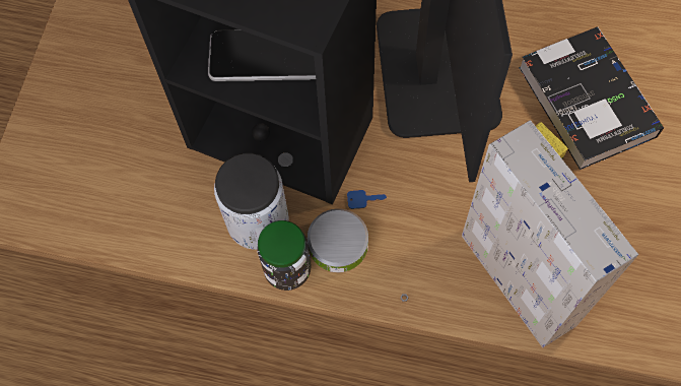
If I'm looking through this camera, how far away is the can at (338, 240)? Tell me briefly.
4.1 ft or so.

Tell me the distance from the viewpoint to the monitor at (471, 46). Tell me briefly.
Around 3.5 ft.

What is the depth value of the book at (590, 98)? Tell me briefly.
4.4 ft or so.

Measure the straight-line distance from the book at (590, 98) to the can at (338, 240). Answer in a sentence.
They're about 1.4 ft apart.

